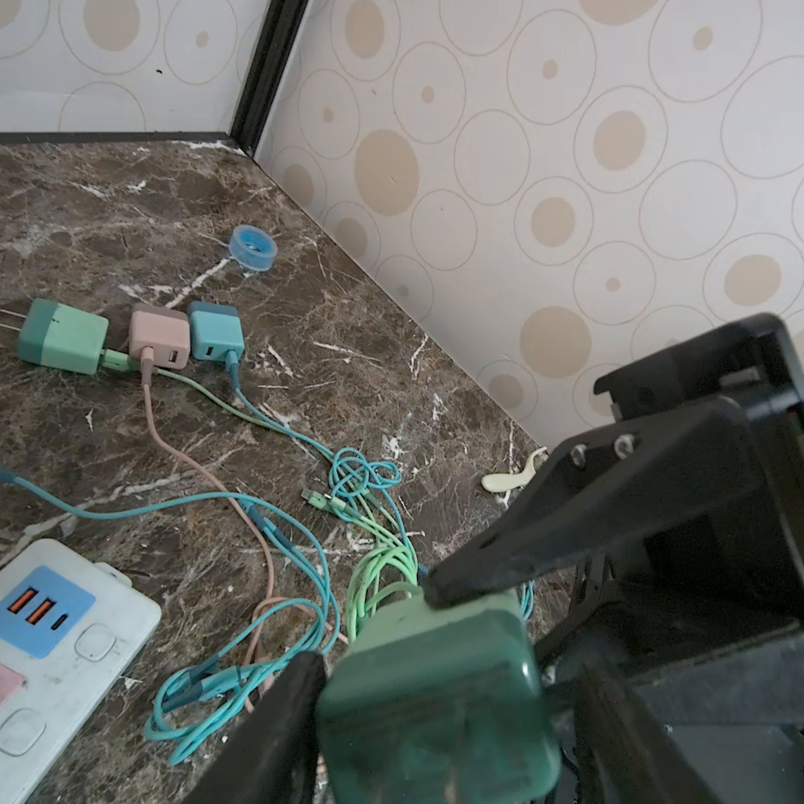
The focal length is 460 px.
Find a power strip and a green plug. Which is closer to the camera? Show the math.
Power strip: pixel (129, 612), depth: about 26.2 cm
Green plug: pixel (431, 684), depth: about 7.9 cm
Depths: 7.9 < 26.2
Answer: green plug
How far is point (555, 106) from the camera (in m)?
0.553
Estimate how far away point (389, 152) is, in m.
0.648
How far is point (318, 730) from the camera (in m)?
0.080
